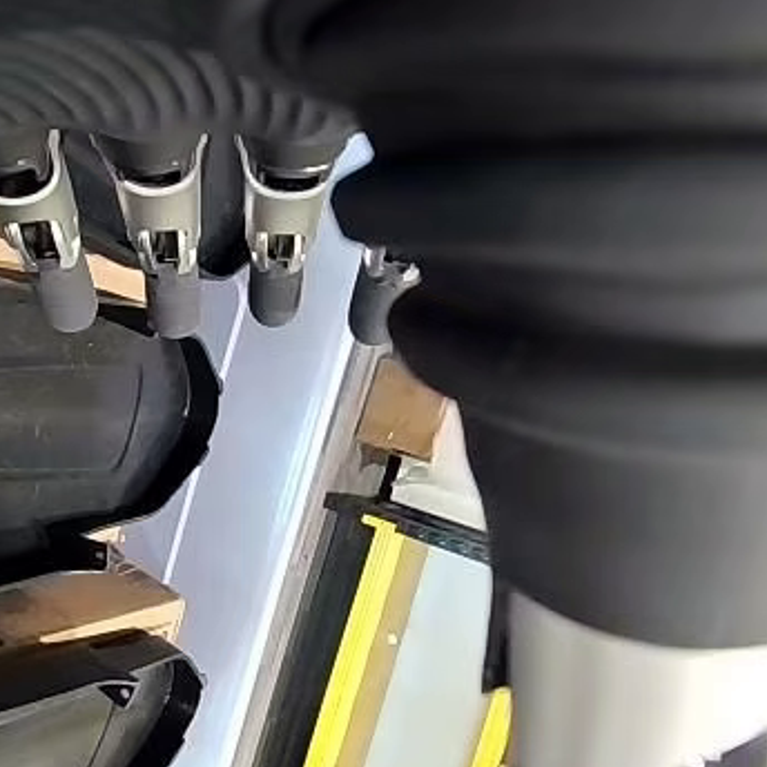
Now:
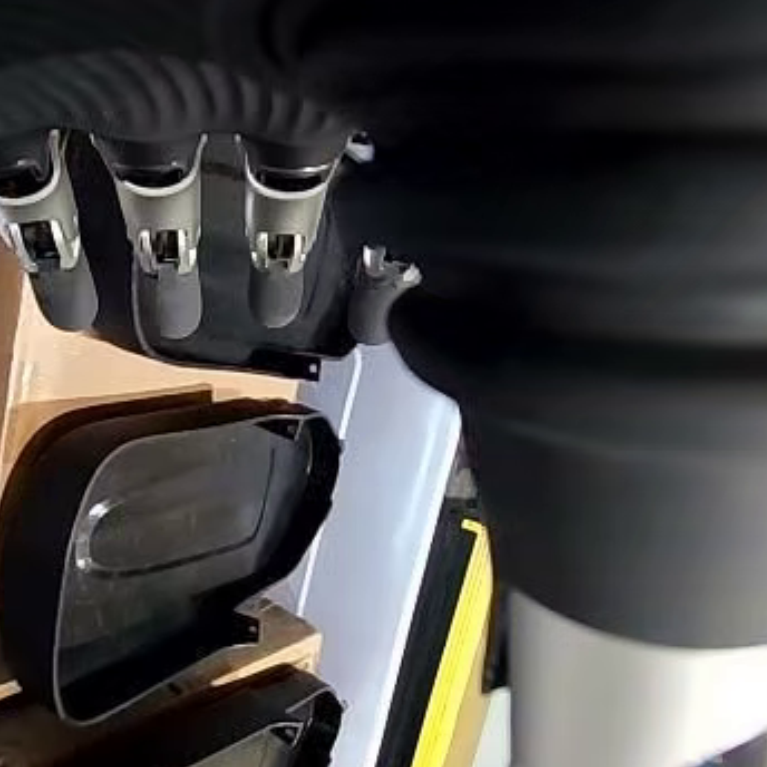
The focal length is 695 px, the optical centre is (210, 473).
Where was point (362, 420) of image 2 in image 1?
[244, 364]
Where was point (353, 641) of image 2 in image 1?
[224, 591]
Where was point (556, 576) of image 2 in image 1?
on the gripper
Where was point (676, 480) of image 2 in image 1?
on the gripper
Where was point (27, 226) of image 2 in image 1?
on the gripper
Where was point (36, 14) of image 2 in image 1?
on the gripper
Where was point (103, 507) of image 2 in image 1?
out of view
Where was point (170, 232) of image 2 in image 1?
on the gripper
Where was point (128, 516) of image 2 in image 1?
out of view
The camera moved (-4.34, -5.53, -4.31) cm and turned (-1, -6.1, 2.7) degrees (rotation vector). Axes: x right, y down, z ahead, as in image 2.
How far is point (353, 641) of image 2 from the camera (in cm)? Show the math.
Same point in image 1: (224, 591)
Lens distortion: small
Corrected for the turn = (224, 591) rotated by (1, 6.1, -2.7) degrees = (304, 577)
Shift in y = 577 - 641 = -64 px
Pixels from centre = 577 - 473 = 104 px
Depth = (focal length × move down - pixels from centre × move ahead) / shift = (695 × (-5.53) - 104 × (-4.31)) / (-64) = (-3843.35 - (-448.24)) / (-64) = -3395.11 / (-64) = 53.0 cm
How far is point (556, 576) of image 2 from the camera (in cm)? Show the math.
Same point in image 1: it moves with the camera, so can't triangulate
Depth by eye ≈ 6.1 cm
